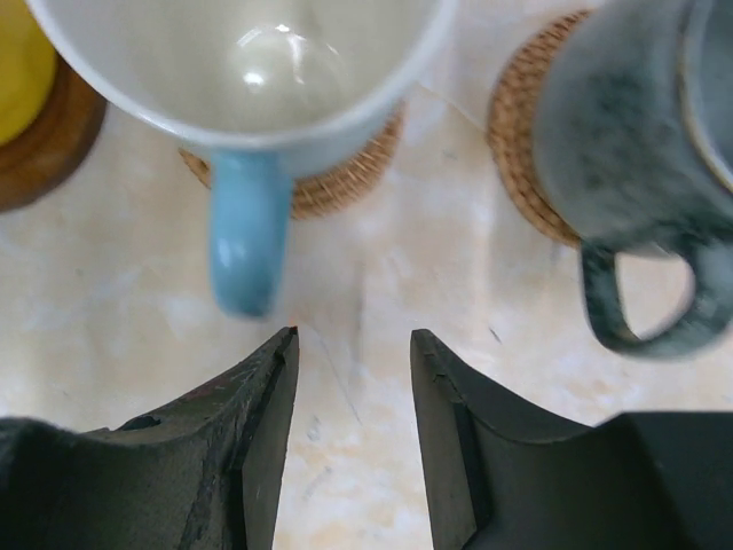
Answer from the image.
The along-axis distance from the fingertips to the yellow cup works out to 7.3 centimetres.
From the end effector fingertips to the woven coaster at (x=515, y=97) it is 12.8 centimetres.
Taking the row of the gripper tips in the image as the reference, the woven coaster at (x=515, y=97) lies above it.
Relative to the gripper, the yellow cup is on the left.
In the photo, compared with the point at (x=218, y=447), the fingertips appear higher.
